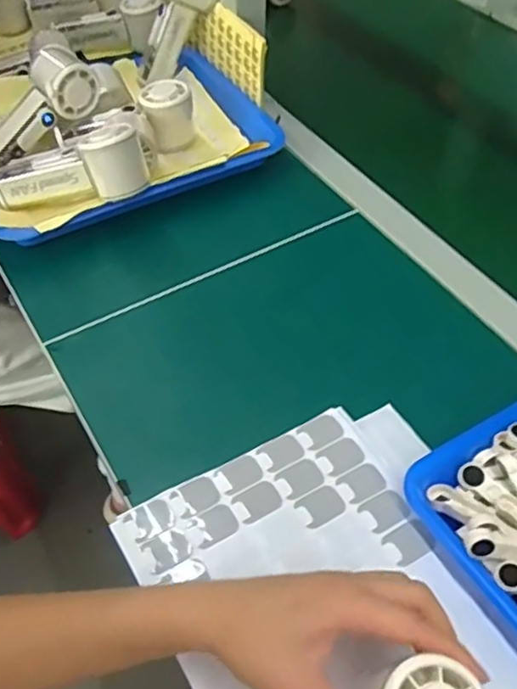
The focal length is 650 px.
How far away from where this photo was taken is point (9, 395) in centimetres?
90.9

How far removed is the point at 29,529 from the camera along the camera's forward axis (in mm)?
1198

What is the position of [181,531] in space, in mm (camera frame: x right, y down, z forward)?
(-57, 137, 455)

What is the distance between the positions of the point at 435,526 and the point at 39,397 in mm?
656

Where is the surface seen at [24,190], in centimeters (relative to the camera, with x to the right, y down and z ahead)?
(-23.8, -15.2, 65.0)

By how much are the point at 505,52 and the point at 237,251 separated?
0.687 metres

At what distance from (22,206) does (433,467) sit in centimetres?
47.2

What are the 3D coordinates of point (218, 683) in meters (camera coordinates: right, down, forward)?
(-0.025, 0.205, 0.377)

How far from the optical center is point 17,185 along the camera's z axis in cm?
64.8

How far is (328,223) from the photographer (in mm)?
676

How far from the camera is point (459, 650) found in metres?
0.339

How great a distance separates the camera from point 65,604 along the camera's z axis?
0.365m

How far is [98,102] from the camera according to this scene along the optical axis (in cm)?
72.3

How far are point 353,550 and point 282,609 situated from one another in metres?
0.117

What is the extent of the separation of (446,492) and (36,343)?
0.593m

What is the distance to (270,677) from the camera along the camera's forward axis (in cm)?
32.4

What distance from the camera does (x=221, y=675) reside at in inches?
14.99
